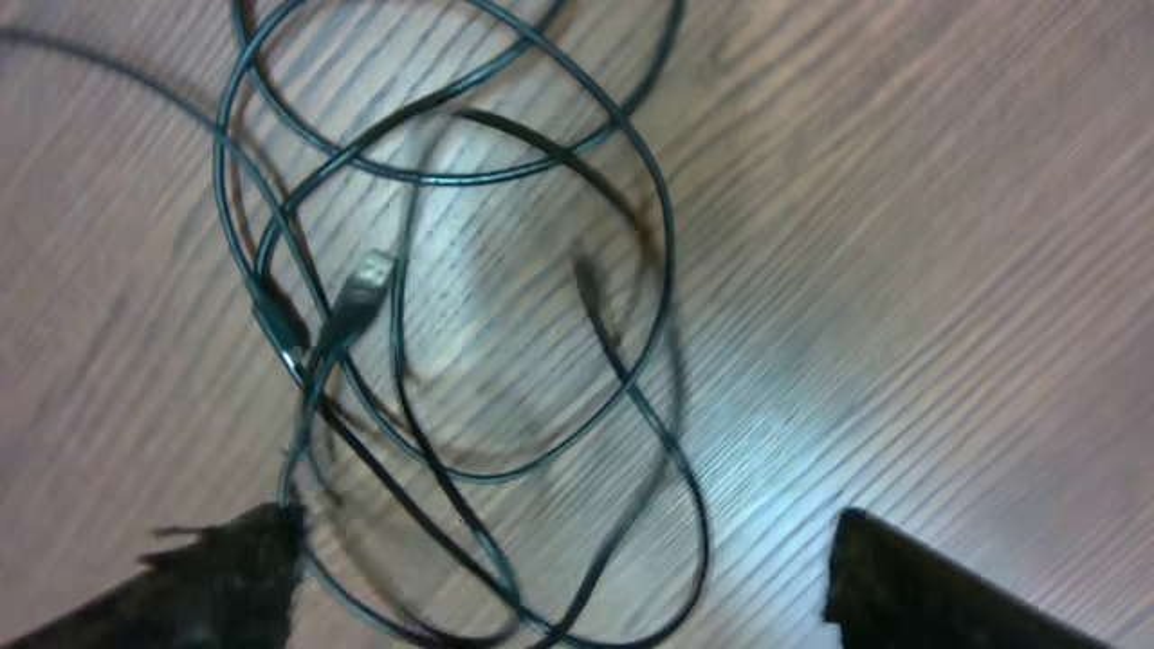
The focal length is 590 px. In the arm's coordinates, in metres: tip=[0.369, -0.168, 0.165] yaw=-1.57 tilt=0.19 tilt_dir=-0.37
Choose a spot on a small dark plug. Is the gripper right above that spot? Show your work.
Small dark plug: pixel (586, 280)
Going straight down, the gripper lands at: (548, 303)
Offset right in the image ≈ 0.017 m
Offset up in the image ≈ 0.011 m
Image right, in the arm's axes = (cos(yaw), sin(yaw)) = (cos(-1.57), sin(-1.57)) = (0.001, -1.000)
Image up, in the arm's axes = (-sin(yaw), cos(yaw)) = (1.000, 0.001)
Move = offset right × image right + offset up × image up = 0.017 × (0.001, -1.000) + 0.011 × (1.000, 0.001) = (0.011, -0.017) m
Target = tip + move = (0.369, -0.168) + (0.011, -0.017) = (0.380, -0.185) m
Distance to move = √(0.011² + (-0.017)²) = 0.02025 m
Lined up (within 0.02 m)? 0.02025 ≥ 0.02, so no
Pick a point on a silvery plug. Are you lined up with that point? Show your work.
Silvery plug: pixel (366, 280)
Going straight down, the gripper lands at: (548, 303)
Offset right in the image ≈ -0.078 m
Offset up in the image ≈ 0.011 m
Image right, in the arm's axes = (cos(yaw), sin(yaw)) = (cos(-1.57), sin(-1.57)) = (0.001, -1.000)
Image up, in the arm's axes = (-sin(yaw), cos(yaw)) = (1.000, 0.001)
Move = offset right × image right + offset up × image up = -0.078 × (0.001, -1.000) + 0.011 × (1.000, 0.001) = (0.011, 0.078) m
Target = tip + move = (0.369, -0.168) + (0.011, 0.078) = (0.380, -0.090) m
Distance to move = √(0.011² + 0.078²) = 0.079 m
Lined up (within 0.02 m)? 0.079 ≥ 0.02, so no
